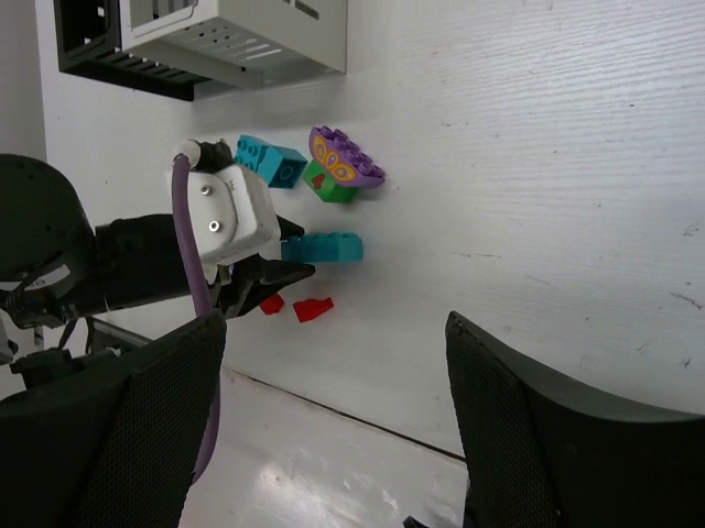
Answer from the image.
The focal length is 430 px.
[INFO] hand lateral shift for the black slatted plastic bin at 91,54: left 201 mm
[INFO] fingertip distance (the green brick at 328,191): 203 mm
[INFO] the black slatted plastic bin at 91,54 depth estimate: 336 mm
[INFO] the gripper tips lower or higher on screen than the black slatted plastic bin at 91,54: lower
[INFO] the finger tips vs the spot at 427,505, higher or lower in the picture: higher
